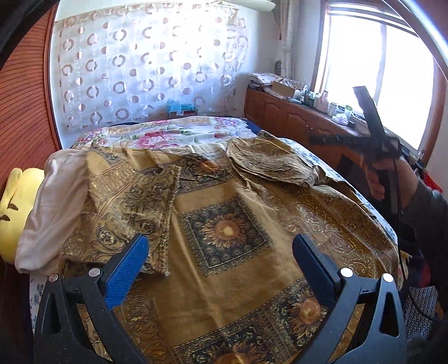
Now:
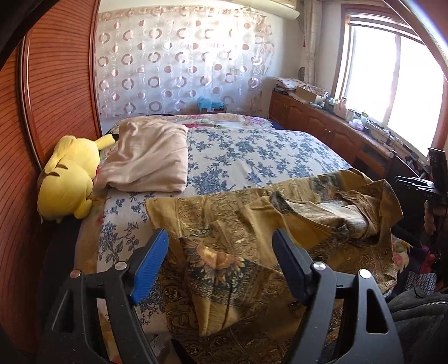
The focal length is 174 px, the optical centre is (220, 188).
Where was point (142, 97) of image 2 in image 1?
[108, 105]
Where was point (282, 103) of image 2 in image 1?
[258, 100]
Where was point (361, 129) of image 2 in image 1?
[346, 124]
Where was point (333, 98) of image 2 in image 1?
[313, 92]
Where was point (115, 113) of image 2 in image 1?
[82, 125]
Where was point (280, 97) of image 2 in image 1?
[255, 94]
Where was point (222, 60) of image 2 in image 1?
[191, 58]
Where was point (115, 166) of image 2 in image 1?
[29, 238]
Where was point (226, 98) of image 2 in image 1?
[198, 99]
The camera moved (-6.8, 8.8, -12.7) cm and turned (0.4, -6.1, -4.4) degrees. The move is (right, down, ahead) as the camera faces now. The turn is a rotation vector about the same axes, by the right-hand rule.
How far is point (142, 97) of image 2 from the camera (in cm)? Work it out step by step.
Match in image 1: (108, 105)
Lens distortion: too large to triangulate
Depth by eye ≈ 165.6 cm
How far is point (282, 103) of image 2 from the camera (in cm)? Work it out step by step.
Match in image 1: (258, 100)
Lens distortion: too large to triangulate
Depth by eye ≈ 193.1 cm
